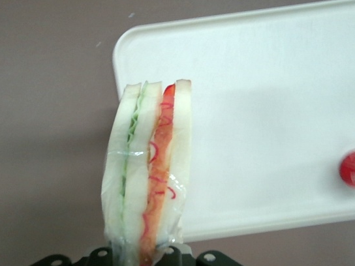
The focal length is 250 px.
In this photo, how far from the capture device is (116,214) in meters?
0.126

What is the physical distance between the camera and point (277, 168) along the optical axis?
32.5 cm

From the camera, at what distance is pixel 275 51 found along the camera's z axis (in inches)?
12.09

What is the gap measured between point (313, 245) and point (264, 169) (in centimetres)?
13.3

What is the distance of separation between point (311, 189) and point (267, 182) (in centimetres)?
6.0

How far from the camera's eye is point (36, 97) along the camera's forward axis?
31.0 centimetres

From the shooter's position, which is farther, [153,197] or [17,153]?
[17,153]

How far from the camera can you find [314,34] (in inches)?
12.04

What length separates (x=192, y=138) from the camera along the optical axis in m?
0.317

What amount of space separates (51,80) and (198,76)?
0.583 ft

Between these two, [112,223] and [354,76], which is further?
[354,76]

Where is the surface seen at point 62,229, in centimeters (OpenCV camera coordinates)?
(-15.5, 13.0, 33.3)

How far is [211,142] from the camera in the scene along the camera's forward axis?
319 mm

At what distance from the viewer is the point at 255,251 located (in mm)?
342

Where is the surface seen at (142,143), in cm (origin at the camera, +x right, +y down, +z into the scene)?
(-1.9, 0.6, 14.1)

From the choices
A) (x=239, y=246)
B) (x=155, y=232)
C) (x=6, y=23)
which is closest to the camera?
(x=155, y=232)

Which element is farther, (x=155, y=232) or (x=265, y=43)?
(x=265, y=43)

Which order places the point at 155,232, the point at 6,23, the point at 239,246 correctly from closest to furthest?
the point at 155,232, the point at 6,23, the point at 239,246

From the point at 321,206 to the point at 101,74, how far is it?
332mm

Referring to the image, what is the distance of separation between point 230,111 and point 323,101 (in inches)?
4.62

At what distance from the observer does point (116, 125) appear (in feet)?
0.492

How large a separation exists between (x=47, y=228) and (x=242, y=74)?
0.324 meters

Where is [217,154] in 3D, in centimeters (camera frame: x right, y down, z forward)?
(5.1, 2.7, 32.1)
